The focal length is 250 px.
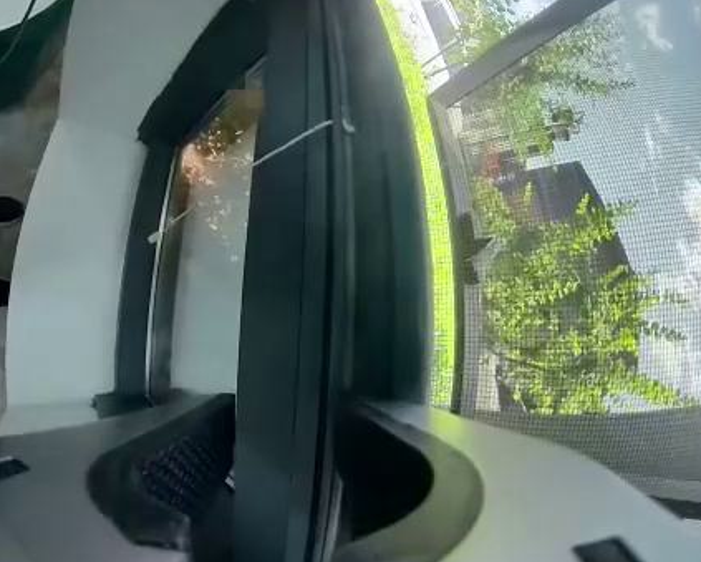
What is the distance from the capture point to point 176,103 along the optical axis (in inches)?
16.42

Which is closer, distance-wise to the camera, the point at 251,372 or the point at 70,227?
the point at 251,372

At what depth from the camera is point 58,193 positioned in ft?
1.110

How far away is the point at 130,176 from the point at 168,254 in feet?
0.881

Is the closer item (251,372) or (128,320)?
(251,372)

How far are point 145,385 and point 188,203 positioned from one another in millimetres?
490

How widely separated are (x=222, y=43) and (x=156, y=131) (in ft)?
1.146

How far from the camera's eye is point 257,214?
0.145 m

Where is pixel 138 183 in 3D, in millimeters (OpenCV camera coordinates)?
(-578, -280, 510)

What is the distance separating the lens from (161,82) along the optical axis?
350 millimetres

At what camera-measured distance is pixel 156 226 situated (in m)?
0.537

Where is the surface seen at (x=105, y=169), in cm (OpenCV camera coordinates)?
(-64.0, -30.6, 43.3)

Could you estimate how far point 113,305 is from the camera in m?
0.454

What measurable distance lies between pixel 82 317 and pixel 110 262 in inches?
6.33

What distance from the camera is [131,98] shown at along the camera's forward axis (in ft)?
1.182

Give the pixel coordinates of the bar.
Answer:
(299, 266)

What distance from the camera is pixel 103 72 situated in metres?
0.263
